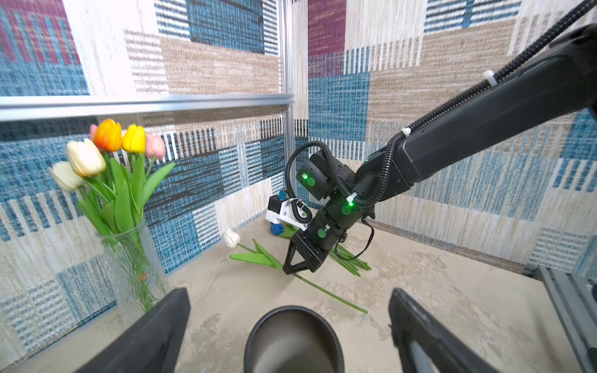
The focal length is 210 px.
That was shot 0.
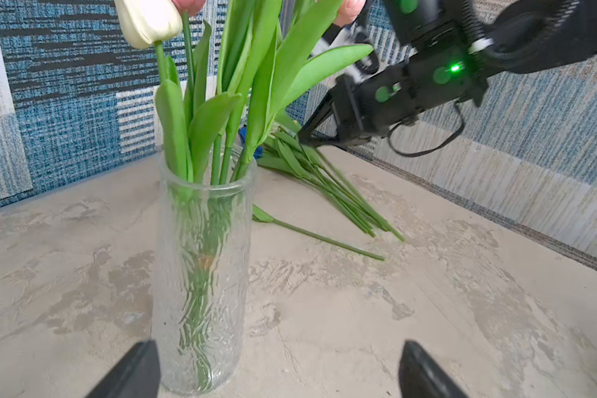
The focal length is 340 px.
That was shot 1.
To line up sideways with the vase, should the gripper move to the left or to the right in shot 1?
left
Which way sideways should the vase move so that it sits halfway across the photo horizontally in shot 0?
right
